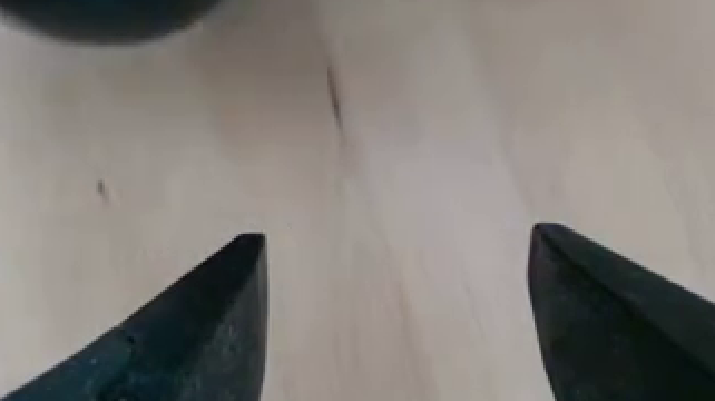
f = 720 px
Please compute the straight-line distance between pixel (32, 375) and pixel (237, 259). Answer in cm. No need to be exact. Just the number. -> 18
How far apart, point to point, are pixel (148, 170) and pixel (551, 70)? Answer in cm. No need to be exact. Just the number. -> 15
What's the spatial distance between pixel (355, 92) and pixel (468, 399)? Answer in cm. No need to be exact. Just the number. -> 11
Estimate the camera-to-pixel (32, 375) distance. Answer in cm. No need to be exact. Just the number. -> 24
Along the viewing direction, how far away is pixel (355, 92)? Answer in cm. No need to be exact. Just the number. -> 26
